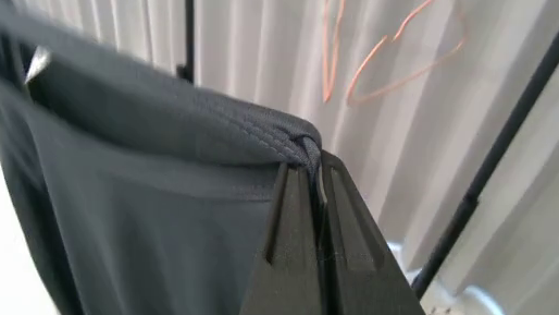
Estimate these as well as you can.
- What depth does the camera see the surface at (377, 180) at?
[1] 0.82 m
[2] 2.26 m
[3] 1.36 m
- 3
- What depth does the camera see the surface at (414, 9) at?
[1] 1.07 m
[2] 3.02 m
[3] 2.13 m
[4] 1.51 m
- 1
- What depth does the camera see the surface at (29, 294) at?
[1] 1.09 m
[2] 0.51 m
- 1
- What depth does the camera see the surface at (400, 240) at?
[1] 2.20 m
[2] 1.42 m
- 2
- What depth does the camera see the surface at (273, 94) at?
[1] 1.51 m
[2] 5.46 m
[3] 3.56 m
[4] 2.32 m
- 1
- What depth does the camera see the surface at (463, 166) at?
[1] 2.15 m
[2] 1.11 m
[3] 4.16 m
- 2
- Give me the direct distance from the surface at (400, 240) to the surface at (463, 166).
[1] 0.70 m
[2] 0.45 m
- 2
